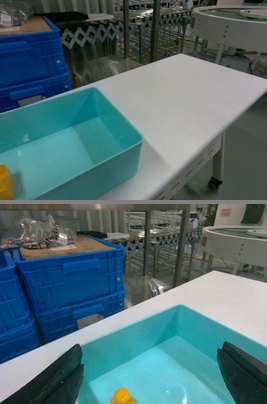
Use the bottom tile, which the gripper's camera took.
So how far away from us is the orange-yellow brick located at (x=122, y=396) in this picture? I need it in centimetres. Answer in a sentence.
The range from the camera to the orange-yellow brick located at (x=122, y=396) is 26.6 cm.
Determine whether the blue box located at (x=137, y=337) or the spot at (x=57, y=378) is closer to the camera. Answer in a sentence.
Checking the blue box located at (x=137, y=337) against the spot at (x=57, y=378), the one with less depth is the spot at (x=57, y=378).
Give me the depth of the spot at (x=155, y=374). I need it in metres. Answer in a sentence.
From the viewpoint of this photo, the spot at (x=155, y=374) is 0.365 m away.
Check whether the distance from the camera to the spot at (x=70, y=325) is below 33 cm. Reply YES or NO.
NO
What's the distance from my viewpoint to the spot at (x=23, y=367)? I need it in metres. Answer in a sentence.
The spot at (x=23, y=367) is at a depth of 0.393 m.
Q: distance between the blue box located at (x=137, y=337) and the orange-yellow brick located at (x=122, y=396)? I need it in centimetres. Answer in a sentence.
The blue box located at (x=137, y=337) and the orange-yellow brick located at (x=122, y=396) are 14.0 cm apart.
